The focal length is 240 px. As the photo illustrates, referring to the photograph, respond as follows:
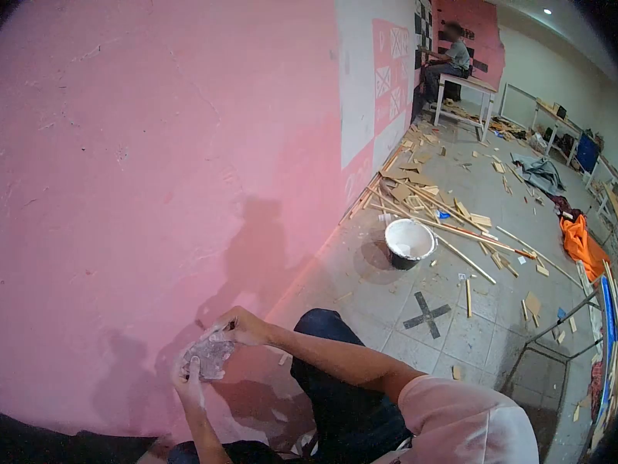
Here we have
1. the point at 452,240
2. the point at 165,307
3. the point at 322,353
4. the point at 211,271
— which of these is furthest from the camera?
the point at 452,240

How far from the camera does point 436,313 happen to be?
1149 mm

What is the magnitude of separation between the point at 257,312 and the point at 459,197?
1.879m

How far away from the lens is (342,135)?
1.196 metres

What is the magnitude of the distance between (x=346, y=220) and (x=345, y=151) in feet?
1.702

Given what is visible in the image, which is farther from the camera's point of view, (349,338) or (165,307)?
(165,307)

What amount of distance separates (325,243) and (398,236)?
46.7 cm

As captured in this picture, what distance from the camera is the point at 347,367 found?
1.280 feet

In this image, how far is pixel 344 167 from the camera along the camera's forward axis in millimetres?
1384

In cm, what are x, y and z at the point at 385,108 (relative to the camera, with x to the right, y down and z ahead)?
(62.6, -99.7, 165.3)

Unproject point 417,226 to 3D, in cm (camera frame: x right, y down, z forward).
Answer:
(67.9, -3.6, 137.5)

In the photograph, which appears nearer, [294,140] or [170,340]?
[170,340]

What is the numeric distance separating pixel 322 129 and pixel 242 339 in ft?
2.996

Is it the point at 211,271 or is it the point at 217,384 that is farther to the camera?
the point at 217,384

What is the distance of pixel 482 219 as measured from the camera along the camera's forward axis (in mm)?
1573

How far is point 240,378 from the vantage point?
0.983 metres

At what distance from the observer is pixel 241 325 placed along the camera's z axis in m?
0.439

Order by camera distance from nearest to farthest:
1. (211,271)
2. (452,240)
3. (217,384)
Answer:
(211,271)
(217,384)
(452,240)

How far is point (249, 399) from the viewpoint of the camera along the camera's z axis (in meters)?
1.009

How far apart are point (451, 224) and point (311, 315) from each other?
1.507 metres

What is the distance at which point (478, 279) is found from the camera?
4.025 ft

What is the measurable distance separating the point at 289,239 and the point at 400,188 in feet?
3.835

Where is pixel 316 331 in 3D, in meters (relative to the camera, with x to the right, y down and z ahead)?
(0.020, 0.231, 0.519)
